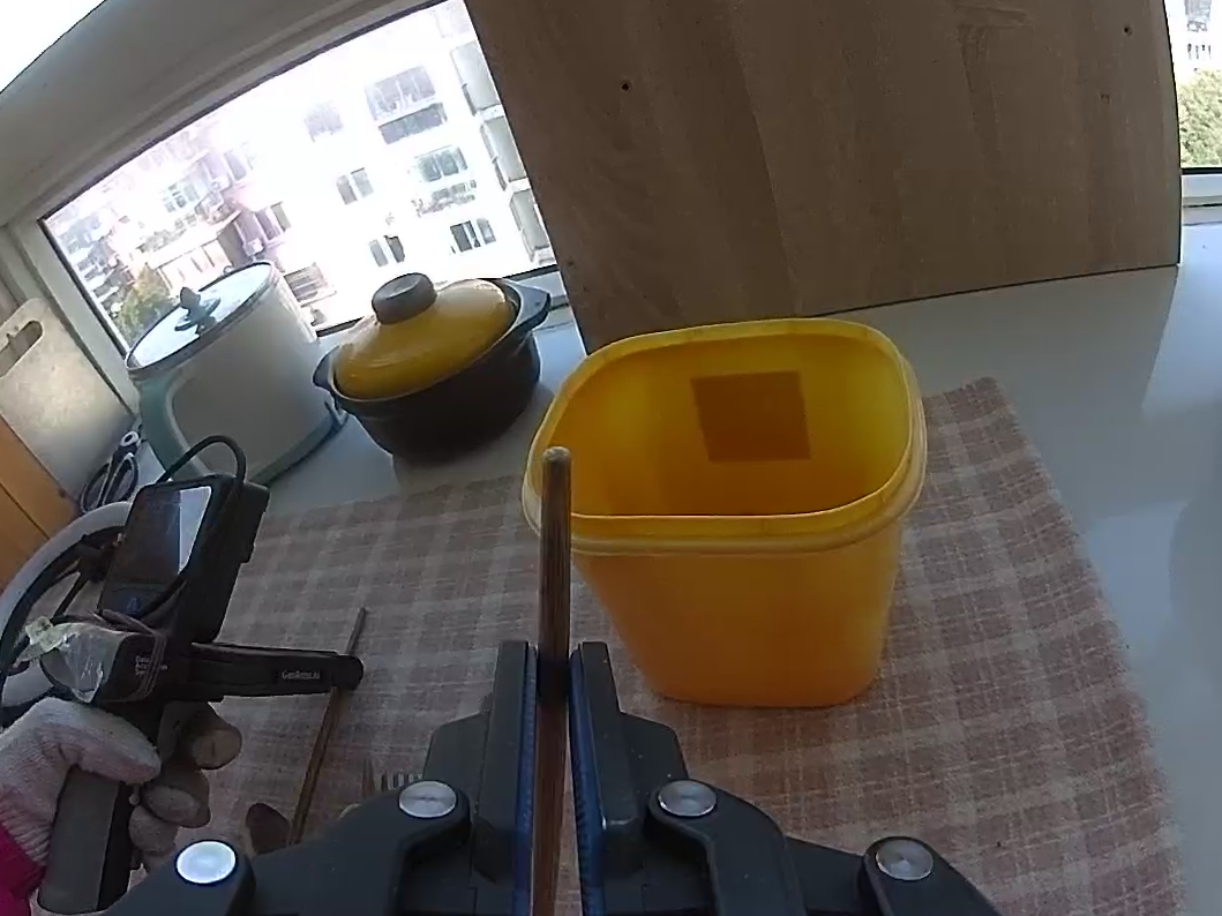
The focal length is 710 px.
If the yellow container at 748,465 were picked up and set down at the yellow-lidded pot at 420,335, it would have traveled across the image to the left.
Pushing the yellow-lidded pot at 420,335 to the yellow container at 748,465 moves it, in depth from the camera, closer
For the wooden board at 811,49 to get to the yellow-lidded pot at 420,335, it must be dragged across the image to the left.
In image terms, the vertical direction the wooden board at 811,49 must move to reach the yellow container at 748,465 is down.
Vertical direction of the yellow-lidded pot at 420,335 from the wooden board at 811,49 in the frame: down
